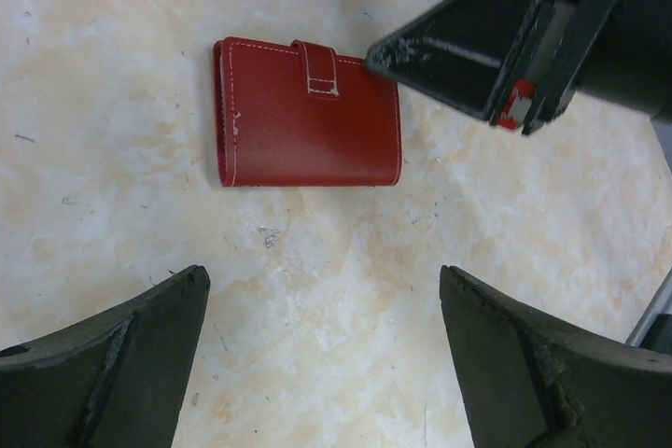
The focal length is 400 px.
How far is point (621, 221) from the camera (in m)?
0.392
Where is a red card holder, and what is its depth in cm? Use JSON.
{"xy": [308, 123], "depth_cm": 21.2}
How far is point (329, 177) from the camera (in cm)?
22.4
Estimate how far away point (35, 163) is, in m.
0.172
